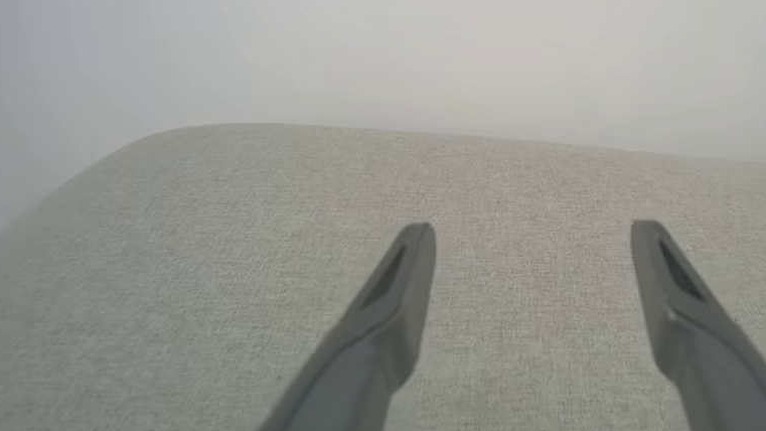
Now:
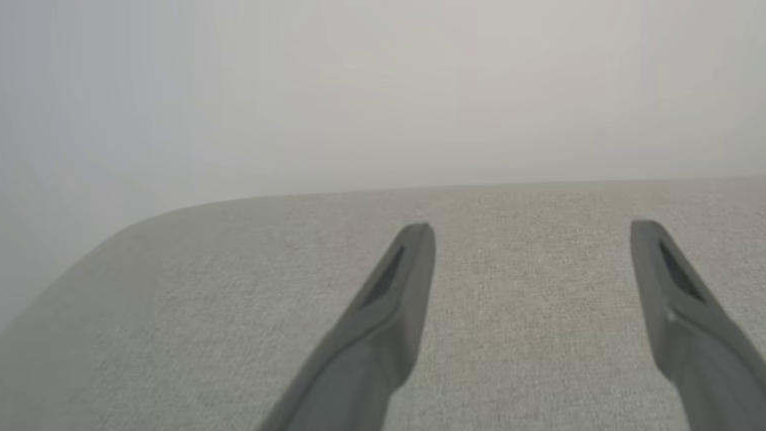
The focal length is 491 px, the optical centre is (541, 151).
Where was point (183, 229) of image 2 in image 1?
[205, 141]
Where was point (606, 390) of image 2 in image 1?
[603, 324]
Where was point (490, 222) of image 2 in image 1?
[503, 169]
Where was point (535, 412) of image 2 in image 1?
[536, 334]
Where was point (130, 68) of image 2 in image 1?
out of view
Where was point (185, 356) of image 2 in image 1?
[205, 251]
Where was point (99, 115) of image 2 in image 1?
[126, 27]
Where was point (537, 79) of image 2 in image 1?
[559, 44]
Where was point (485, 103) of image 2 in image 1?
[506, 62]
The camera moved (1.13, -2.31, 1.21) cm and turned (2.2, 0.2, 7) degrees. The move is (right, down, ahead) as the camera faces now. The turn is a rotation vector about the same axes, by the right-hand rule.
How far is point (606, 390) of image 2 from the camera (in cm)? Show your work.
Same point in image 1: (603, 324)
Lens distortion: small
With the camera's turn undone = (603, 324) rotated by (-2.2, -0.2, -7) degrees = (624, 336)
Shift in y = 336 − 390 = -54 px
Pixels from centre = 336 − 151 = 185 px
Depth = (focal length × move down − pixels from centre × move ahead) / shift = (491 × (-2.31) − 185 × 1.21) / (-54) = (-1134.21 − 223.85) / (-54) = -1358.06 / (-54) = 25.1 cm
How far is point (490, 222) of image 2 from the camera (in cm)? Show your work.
Same point in image 1: (503, 169)
Lens distortion: small
With the camera's turn undone = (503, 169) rotated by (-2.2, -0.2, -7) degrees = (505, 192)
Shift in y = 192 − 222 = -30 px
Pixels from centre = 192 − 151 = 41 px
Depth = (focal length × move down − pixels from centre × move ahead) / shift = (491 × (-2.31) − 41 × 1.21) / (-30) = (-1134.21 − 49.61) / (-30) = -1183.82 / (-30) = 39.5 cm
